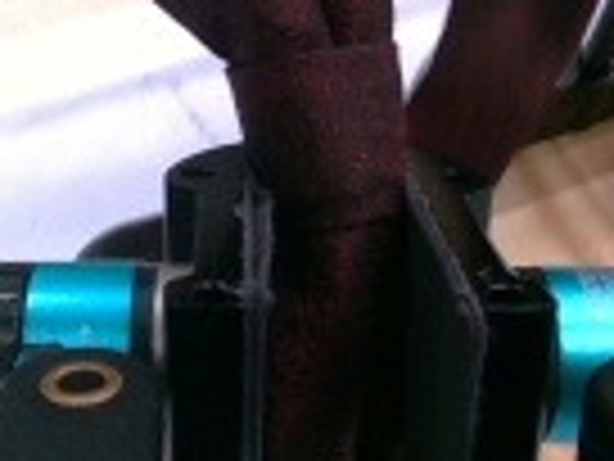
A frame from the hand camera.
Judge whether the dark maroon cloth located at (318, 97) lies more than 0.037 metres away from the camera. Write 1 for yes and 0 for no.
1
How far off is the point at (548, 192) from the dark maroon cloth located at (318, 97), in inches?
around 7.4 inches
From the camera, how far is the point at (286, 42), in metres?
around 0.078 metres
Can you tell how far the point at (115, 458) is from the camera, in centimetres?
around 5.8 centimetres
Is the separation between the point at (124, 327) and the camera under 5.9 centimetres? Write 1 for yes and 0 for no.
0
